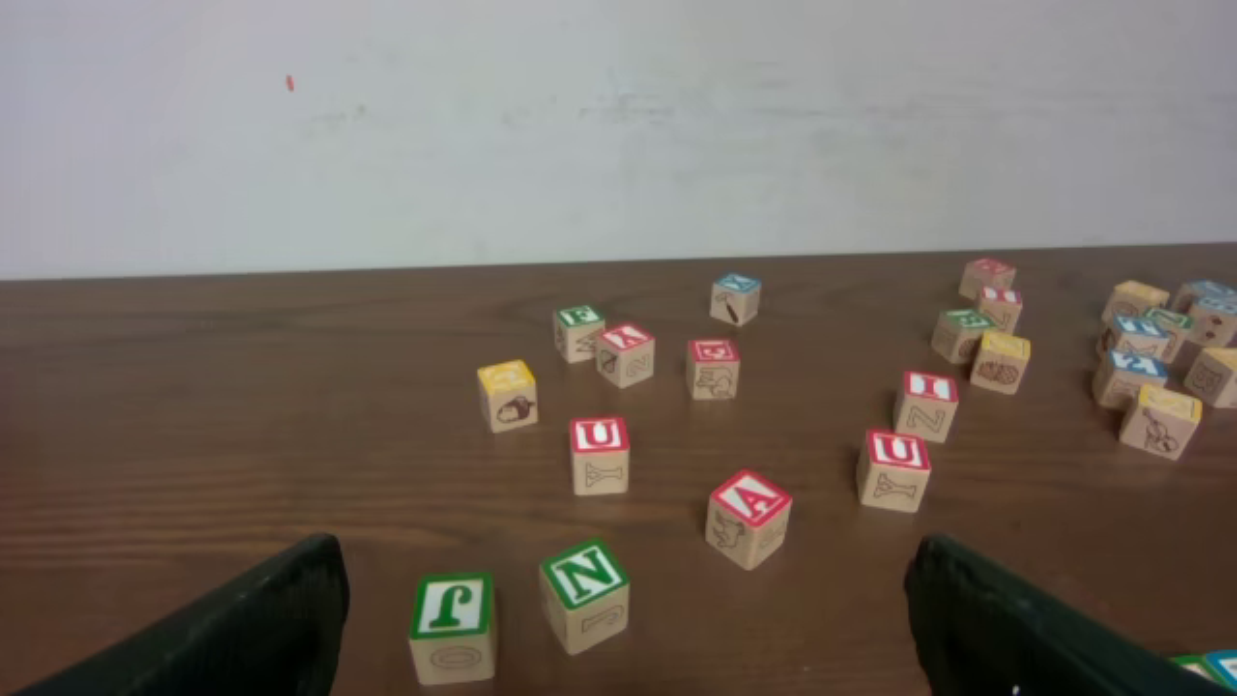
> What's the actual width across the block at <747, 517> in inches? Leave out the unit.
1.7
